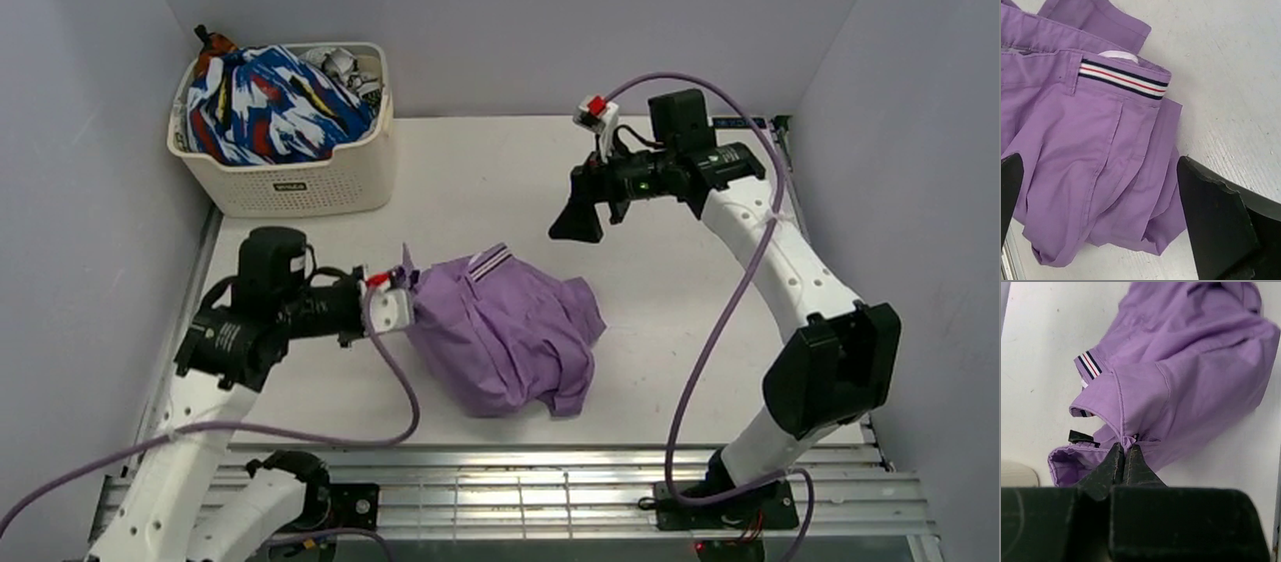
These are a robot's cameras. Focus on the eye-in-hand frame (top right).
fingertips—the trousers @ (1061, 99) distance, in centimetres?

18.0 cm

